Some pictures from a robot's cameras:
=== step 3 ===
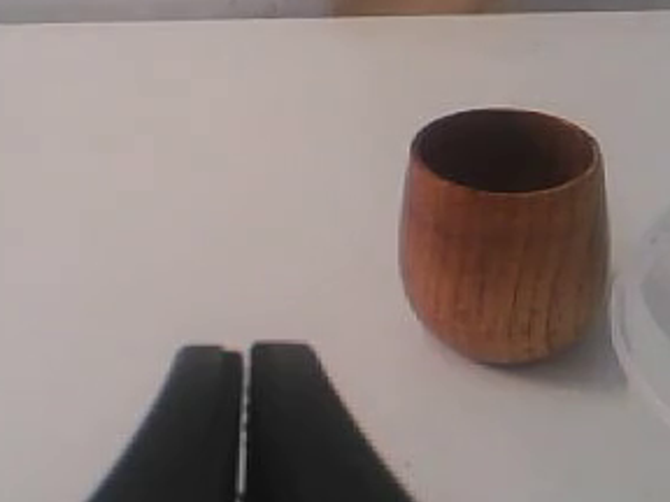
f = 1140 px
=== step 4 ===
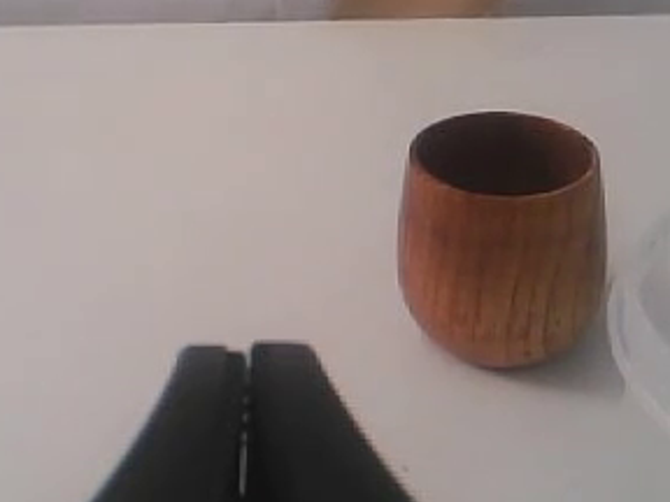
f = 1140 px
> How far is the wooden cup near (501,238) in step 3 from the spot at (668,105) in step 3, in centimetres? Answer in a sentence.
I'd say 23.1 cm.
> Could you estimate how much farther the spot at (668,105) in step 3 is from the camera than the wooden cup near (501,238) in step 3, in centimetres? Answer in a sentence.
The spot at (668,105) in step 3 is farther by 19.2 cm.
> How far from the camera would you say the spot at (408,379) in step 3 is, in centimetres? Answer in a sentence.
I'd say 42.3 cm.
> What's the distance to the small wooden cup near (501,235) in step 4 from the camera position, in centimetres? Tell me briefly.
Depth: 39.1 cm.
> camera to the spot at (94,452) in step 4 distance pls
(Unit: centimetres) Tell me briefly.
39.9 cm from the camera.
